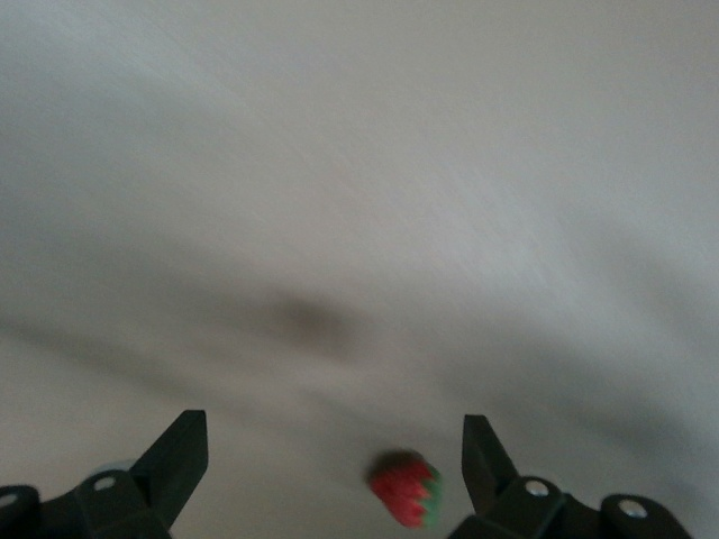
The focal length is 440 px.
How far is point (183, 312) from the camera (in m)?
0.205
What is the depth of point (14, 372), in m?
0.201
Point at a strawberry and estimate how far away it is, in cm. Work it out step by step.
Position in the image: (407, 489)
Endpoints: (382, 455), (436, 519)
Span in the image = √((436 − 382)² + (519 − 455)²) = 84 px
Actual span ≈ 4.2 cm
Depth = focal length × actual span / span in the image = 440 × 4.2 / 84 = 22.0 cm
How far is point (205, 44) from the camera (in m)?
0.183
